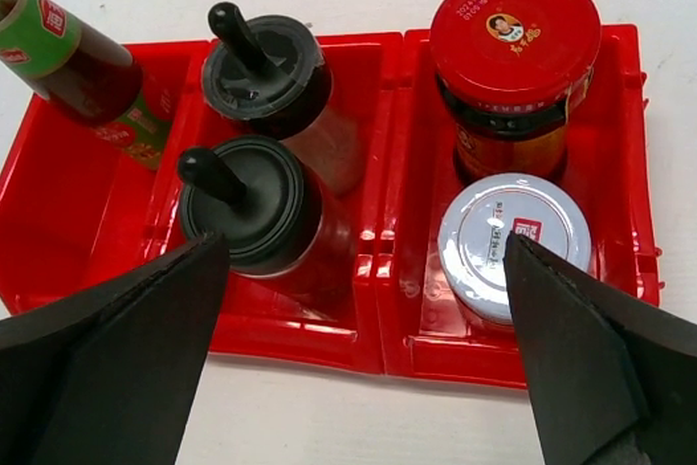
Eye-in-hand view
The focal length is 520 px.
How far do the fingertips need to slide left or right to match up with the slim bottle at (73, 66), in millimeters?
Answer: 159 millimeters left
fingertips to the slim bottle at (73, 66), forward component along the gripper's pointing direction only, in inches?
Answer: 5.4 inches
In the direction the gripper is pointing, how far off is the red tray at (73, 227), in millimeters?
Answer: 119 millimeters
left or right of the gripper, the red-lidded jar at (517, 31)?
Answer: right
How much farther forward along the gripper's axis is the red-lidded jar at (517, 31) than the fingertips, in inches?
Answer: 3.6 inches
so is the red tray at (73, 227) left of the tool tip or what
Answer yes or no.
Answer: yes
